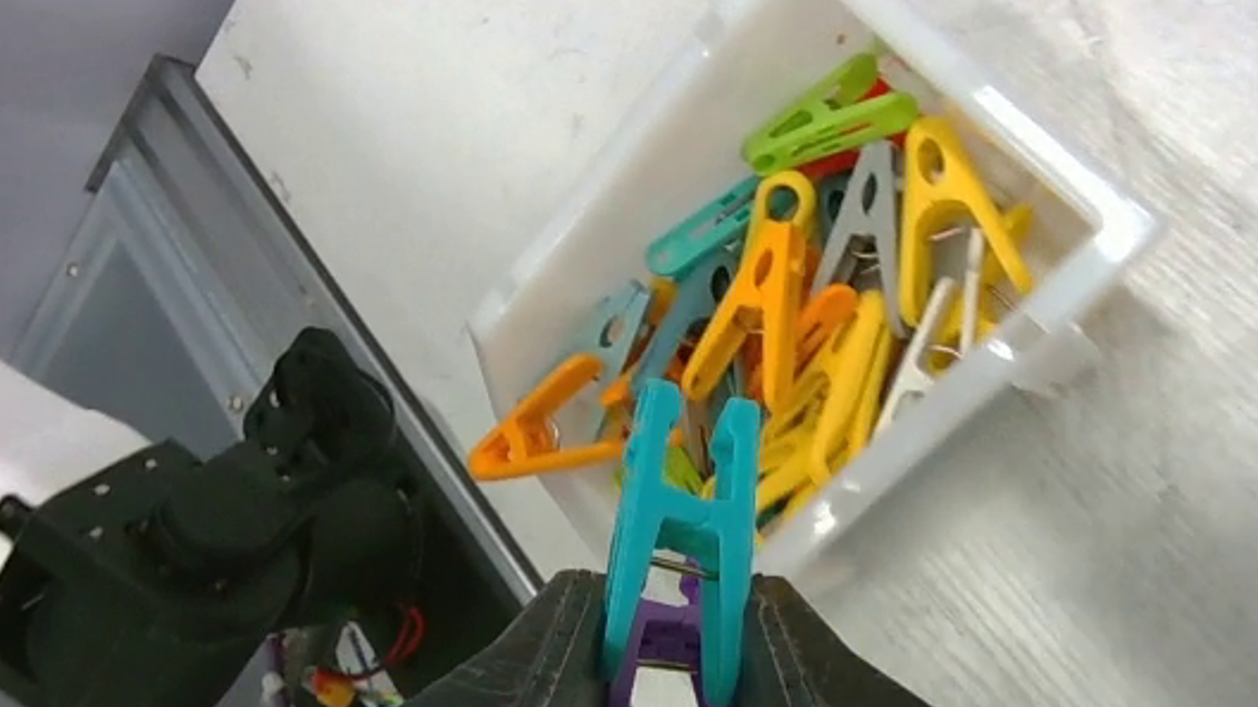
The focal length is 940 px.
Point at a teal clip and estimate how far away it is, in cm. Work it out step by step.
Position in the image: (661, 515)
Opposite edges: (613, 535), (751, 551)
Size in pixels = √((751 - 613)² + (551 - 535)²) = 139 px
Real size ≈ 1.9 cm
Depth = focal length × real size / size in pixels = 940 × 1.9 / 139 = 12.8 cm
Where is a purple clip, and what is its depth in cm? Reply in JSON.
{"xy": [665, 632], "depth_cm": 13.5}
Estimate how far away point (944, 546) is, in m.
0.283
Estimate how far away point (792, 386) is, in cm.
26.7
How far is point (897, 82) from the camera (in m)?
0.258
